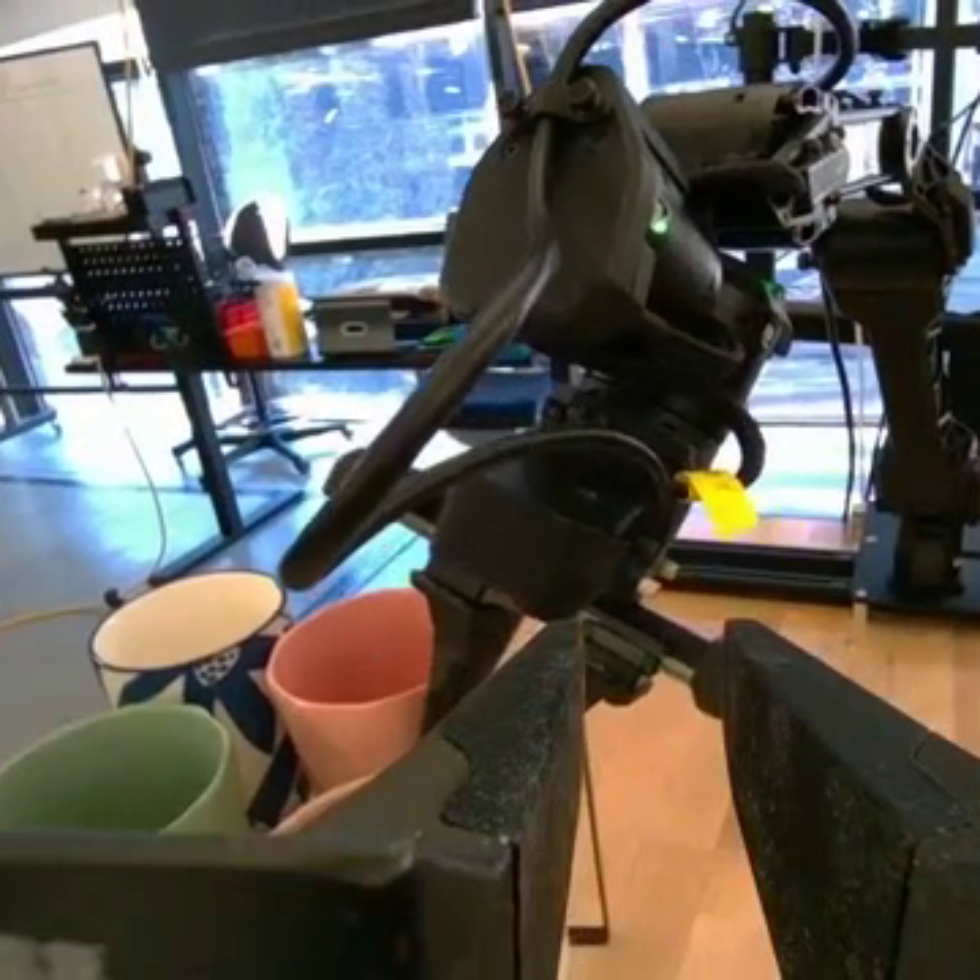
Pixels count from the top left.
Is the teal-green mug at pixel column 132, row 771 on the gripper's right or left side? left
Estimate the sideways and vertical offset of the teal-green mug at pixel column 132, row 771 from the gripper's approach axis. left: 17.7 cm; down: 15.8 cm
